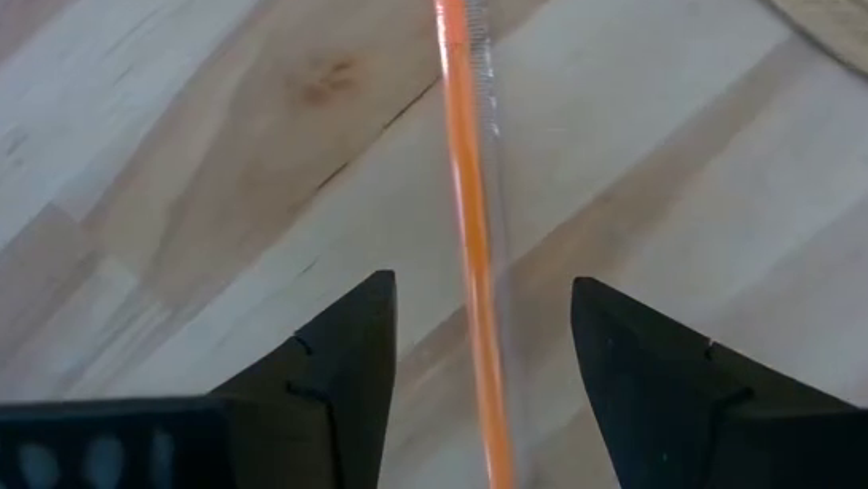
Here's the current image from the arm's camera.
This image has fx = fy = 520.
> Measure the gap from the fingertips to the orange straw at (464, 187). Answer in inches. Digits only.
1.2
